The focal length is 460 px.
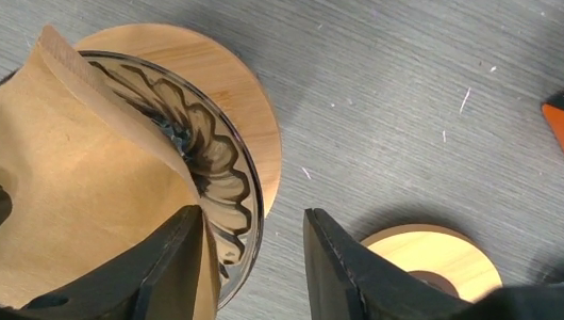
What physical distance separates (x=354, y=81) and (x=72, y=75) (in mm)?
210

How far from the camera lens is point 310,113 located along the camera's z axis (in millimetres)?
310

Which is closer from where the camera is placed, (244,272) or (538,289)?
(538,289)

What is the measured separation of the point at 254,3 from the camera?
289 millimetres

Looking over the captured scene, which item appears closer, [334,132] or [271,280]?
[334,132]

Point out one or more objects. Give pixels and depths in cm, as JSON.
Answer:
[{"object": "dripper", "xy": [213, 150], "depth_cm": 15.6}]

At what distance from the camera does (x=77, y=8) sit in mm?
292

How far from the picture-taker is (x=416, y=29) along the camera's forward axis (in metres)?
0.292

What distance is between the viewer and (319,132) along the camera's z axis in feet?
1.032

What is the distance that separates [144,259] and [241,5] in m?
0.227

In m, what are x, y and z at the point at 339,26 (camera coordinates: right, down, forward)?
(0.036, -0.084, 0.292)

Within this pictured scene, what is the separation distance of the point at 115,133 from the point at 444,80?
227mm

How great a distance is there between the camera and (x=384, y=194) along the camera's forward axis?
0.327 meters

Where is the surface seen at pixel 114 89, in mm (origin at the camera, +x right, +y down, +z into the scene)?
(-56, -24, 152)

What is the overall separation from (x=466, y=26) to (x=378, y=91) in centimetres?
6.6

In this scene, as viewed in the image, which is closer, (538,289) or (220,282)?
(538,289)

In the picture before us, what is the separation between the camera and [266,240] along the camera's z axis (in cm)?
34.2

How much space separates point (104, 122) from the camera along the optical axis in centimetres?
13.2
